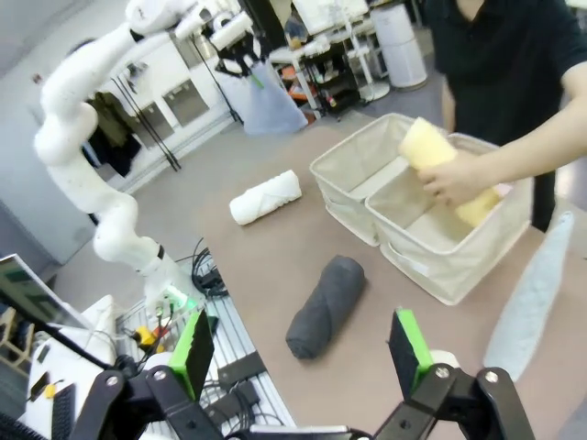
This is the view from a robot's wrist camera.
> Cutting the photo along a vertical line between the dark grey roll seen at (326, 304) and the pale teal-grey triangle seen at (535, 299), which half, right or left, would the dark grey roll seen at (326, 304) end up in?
left
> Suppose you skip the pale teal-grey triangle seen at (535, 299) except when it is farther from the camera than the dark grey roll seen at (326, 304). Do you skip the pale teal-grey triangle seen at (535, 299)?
yes
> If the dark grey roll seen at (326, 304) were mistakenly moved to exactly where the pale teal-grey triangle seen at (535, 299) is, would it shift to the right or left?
right
